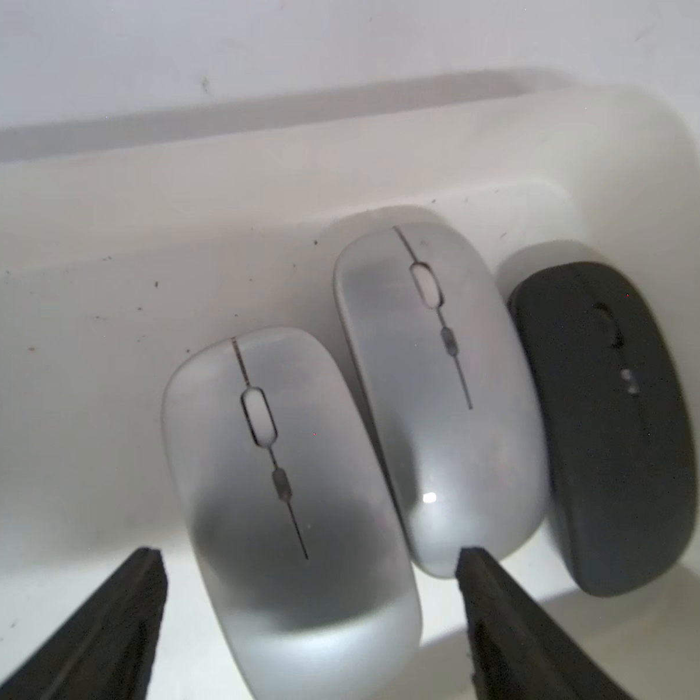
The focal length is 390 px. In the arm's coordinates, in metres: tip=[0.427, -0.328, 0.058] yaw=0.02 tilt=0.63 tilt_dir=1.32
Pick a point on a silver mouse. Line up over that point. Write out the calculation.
Silver mouse: pixel (281, 486)
Where the gripper would land: (308, 550)
Gap right in the picture ≈ -0.008 m
Gap up in the picture ≈ 0.015 m
Picture right, in the arm's axes = (cos(yaw), sin(yaw)) = (cos(0.02), sin(0.02)) = (1.000, 0.020)
Picture up, in the arm's axes = (-sin(yaw), cos(yaw)) = (-0.020, 1.000)
Move = gap right × picture right + gap up × picture up = -0.008 × (1.000, 0.020) + 0.015 × (-0.020, 1.000) = (-0.008, 0.015) m
Target = tip + move = (0.427, -0.328) + (-0.008, 0.015) = (0.419, -0.313) m
Distance to move = √((-0.008)² + 0.015²) = 0.017 m
Lined up before the move (within 0.02 m)? 0.017 < 0.02, so yes
